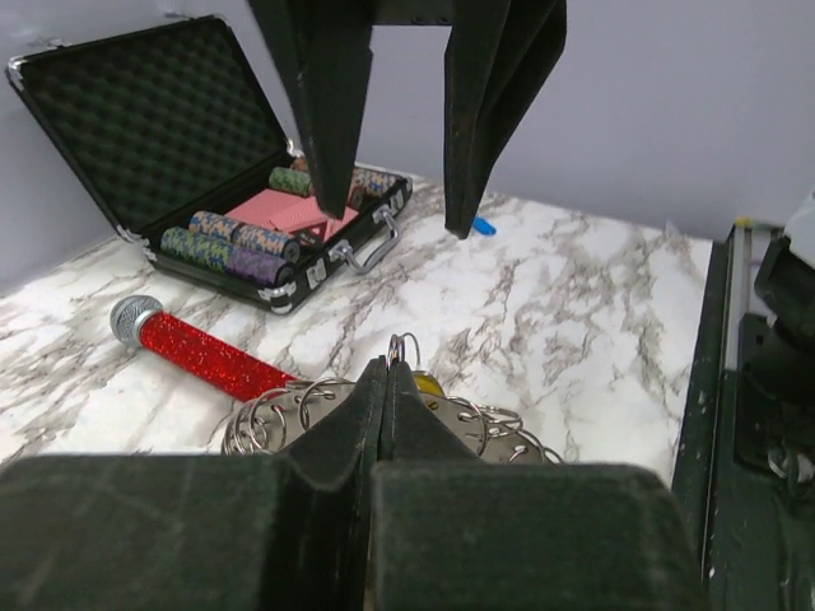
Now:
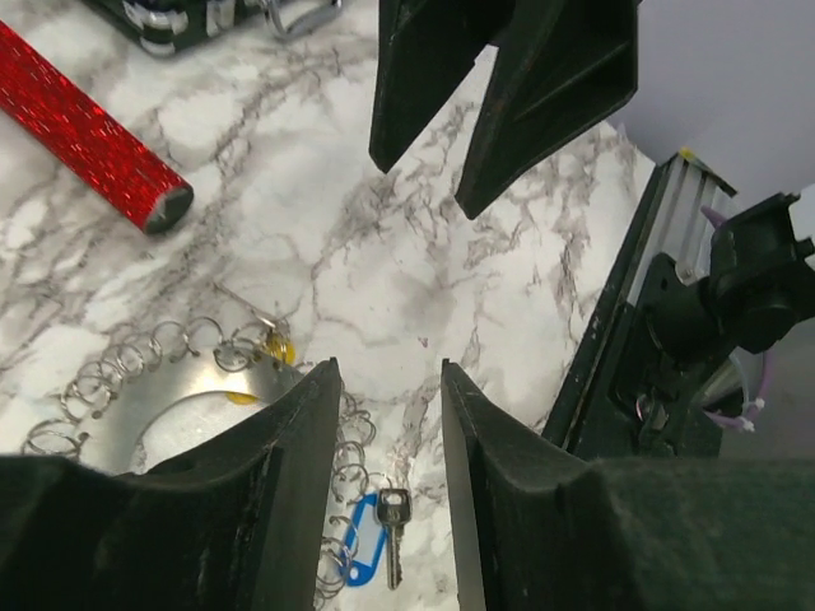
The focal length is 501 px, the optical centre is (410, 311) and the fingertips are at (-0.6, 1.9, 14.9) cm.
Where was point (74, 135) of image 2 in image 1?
[239, 379]
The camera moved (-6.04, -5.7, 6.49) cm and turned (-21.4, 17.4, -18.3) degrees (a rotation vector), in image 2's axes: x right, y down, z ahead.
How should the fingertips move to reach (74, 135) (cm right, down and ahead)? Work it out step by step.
In image 1: (239, 379)
Lens distortion: small
Corrected for the turn = (239, 379) rotated by (21.4, -17.4, 18.3) degrees = (48, 86)
Disparity in y = 86 - 135 = -49 px
Pixels from centre = 86 - 311 = -225 px
Depth = (focal length * move down - pixels from centre * move ahead) / disparity = (501 * (-5.7) - (-225) * 6.49) / (-49) = (-2855.7 - (-1460.25)) / (-49) = -1395.45 / (-49) = 28.5 cm
Right of the camera ~ -19.4 cm
Down from the camera ~ -10.2 cm
From the fingertips = (right, down, depth) - fingertips = (-19.4, -10.2, 28.5) - (-0.6, 1.9, 14.9) = (-18.8, -12.1, 13.6) cm
Between the fingers? no
